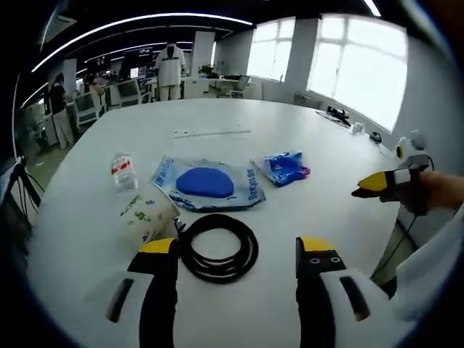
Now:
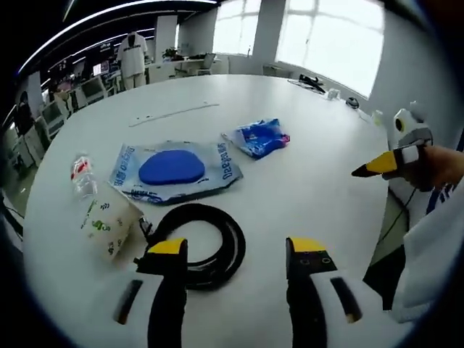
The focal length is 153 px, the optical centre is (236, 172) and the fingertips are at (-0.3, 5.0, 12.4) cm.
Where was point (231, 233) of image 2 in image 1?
[248, 242]
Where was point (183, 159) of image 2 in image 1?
[216, 177]
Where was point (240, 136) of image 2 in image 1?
[267, 165]
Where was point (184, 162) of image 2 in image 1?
[217, 179]
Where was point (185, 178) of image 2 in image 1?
[216, 193]
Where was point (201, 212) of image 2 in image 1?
[227, 222]
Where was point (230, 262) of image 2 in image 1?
[244, 264]
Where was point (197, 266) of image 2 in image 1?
[216, 263]
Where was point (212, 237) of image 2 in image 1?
[231, 243]
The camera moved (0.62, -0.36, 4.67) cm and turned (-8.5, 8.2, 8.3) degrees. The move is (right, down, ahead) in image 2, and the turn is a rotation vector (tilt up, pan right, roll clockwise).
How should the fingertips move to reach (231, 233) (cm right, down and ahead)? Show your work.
Same point in image 1: (248, 242)
Lens distortion: too large to triangulate
Depth ≈ 16.8 cm
Right of the camera ≈ -0.7 cm
Down from the camera ≈ 7.1 cm
Offset = (right, down, depth) - fingertips = (-0.7, 7.1, 16.8) - (-0.3, 5.0, 12.4) = (-0.4, 2.1, 4.4) cm
Is that point where the fingertips would close? no
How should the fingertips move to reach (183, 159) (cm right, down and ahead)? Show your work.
Same point in image 1: (216, 177)
Lens distortion: too large to triangulate
Depth ≈ 24.7 cm
Right of the camera ≈ -8.9 cm
Down from the camera ≈ -2.2 cm
Offset = (right, down, depth) - fingertips = (-8.9, -2.2, 24.7) - (-0.3, 5.0, 12.4) = (-8.6, -7.2, 12.3) cm
Is that point where the fingertips would close? no
